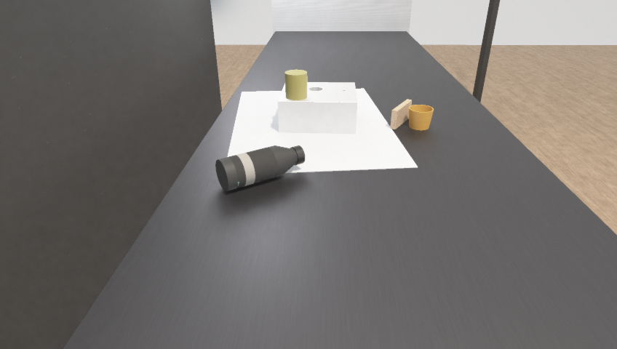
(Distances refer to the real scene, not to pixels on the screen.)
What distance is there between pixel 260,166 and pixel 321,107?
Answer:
23.2 centimetres.
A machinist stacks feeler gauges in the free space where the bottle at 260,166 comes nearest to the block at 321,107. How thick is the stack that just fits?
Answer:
13.9 centimetres.
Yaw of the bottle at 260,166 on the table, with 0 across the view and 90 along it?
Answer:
32°.
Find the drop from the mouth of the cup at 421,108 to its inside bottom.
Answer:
3.4 centimetres.
